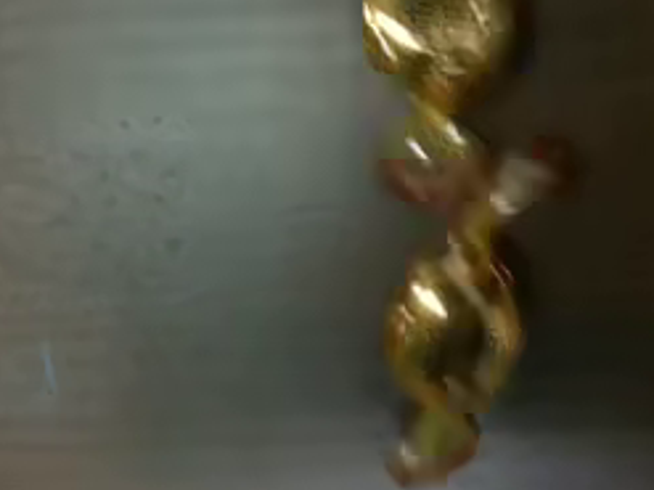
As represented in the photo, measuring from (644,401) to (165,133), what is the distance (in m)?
0.087

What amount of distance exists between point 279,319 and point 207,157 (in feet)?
0.091

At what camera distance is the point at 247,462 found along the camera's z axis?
15.1cm

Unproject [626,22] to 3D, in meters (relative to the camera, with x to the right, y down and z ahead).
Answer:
(0.045, -0.034, 0.126)

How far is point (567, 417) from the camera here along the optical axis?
0.138 meters

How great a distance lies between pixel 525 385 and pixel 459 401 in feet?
0.042

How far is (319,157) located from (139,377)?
0.155 ft

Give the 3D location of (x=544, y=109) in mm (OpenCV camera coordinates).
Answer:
(33, -21, 131)

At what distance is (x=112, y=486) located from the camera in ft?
0.511

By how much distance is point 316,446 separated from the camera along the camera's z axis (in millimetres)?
148

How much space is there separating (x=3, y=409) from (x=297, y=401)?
0.158 ft

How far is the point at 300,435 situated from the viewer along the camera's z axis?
148 mm

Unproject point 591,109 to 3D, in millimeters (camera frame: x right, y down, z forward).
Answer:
(41, -21, 129)

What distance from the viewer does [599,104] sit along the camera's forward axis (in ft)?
0.423

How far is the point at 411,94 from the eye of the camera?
0.131 m

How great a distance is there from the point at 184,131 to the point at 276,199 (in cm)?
1.7

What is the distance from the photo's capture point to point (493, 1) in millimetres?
117

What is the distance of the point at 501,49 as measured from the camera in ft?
0.396
